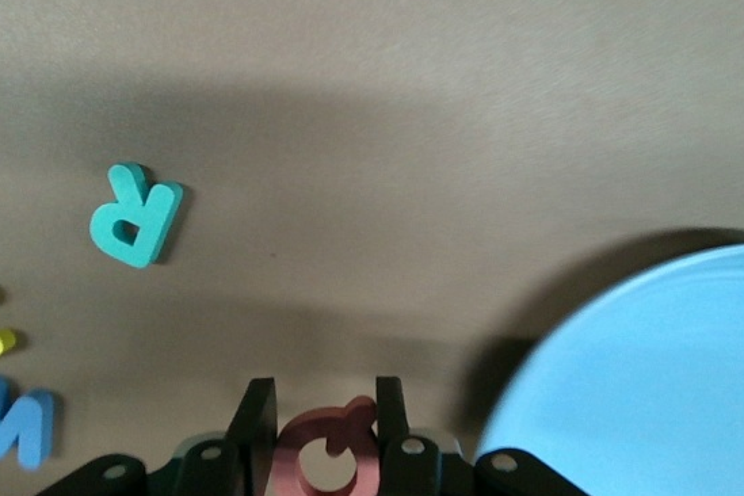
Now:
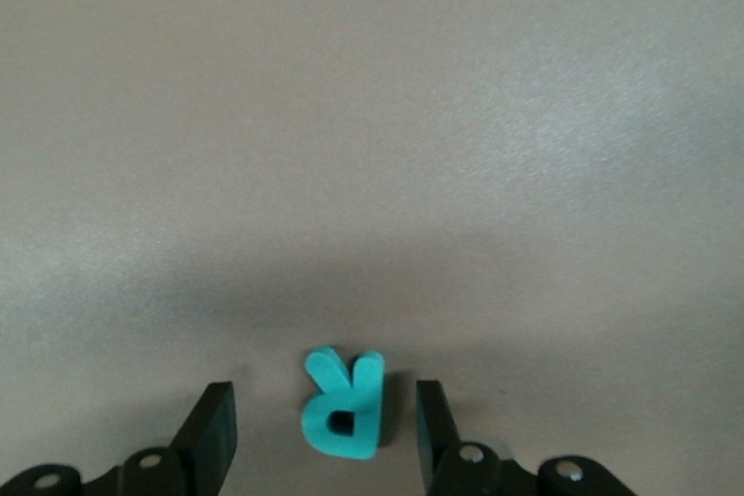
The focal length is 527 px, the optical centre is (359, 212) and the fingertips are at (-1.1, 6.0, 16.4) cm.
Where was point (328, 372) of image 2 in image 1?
[127, 186]
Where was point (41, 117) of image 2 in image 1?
out of view
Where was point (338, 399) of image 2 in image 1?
[128, 211]
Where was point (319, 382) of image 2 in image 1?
[116, 192]
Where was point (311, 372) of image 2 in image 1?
[112, 180]
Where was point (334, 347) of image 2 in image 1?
[141, 166]
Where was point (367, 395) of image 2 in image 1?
[155, 217]
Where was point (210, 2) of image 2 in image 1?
out of view
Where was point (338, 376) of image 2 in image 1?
[134, 192]
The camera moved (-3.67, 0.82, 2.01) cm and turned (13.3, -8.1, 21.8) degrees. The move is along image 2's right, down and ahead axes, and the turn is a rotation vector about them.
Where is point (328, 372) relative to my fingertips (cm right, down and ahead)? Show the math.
Match in image 1: (127, 186)
Lens distortion: small
Without the rotation = (127, 186) rotated by (-13.3, 8.1, -21.8) degrees = (233, 379)
Disparity in x = 233 − 328 = -95 px
Pixels from centre = 233 − 359 = -126 px
Depth = (focal length × move right − pixels from centre × move ahead) / disparity = (527 × (-3.67) − (-126) × 2.01) / (-95) = (-1934.09 − (-253.26)) / (-95) = -1680.83 / (-95) = 17.7 cm
Right of the camera = (x − centre x) × depth / focal length = (328 − 359) × 17.7 / 527 = -1.0 cm
Down from the camera = (y − centre y) × depth / focal length = (372 − 212) × 17.7 / 527 = 5.4 cm
Offset = (right, down, depth) − fingertips = (-1.0, 5.4, 17.7) − (-1.1, 6.0, 16.4) = (0.1, -0.6, 1.3) cm
Is that point where the fingertips would close? maybe
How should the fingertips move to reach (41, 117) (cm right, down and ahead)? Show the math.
Match in image 1: out of view, so can't triangulate
Depth ≈ 19.6 cm
Right of the camera ≈ -12.0 cm
Down from the camera ≈ -3.6 cm
Offset = (right, down, depth) − fingertips = (-12.0, -3.6, 19.6) − (-1.1, 6.0, 16.4) = (-10.9, -9.6, 3.2) cm
Is that point where the fingertips would close? no
